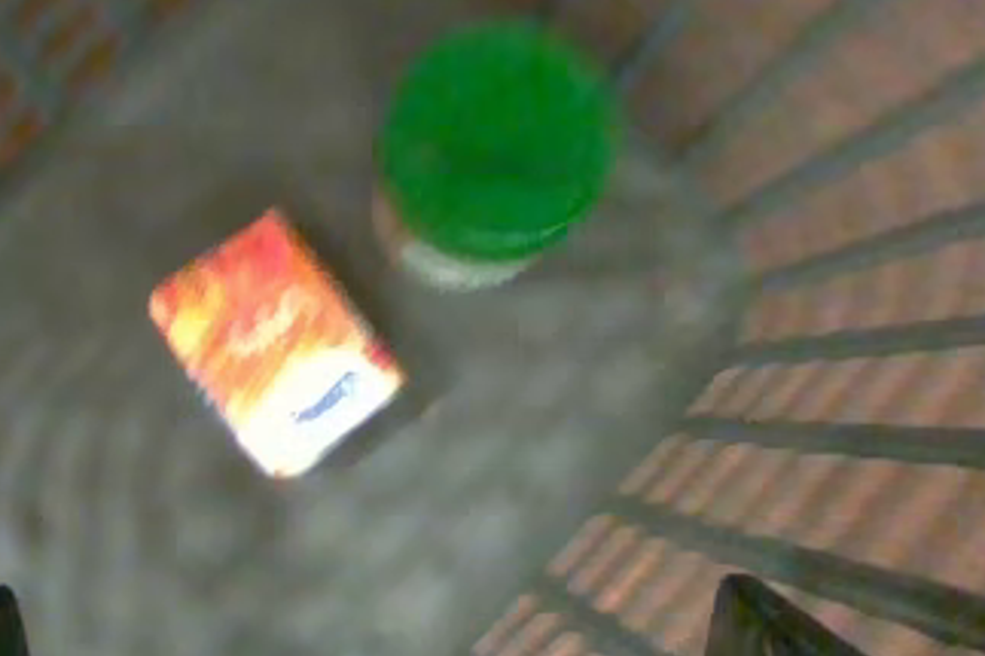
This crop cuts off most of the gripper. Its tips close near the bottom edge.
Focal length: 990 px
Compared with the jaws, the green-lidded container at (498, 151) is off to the right.
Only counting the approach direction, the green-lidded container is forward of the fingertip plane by 20.3 cm.
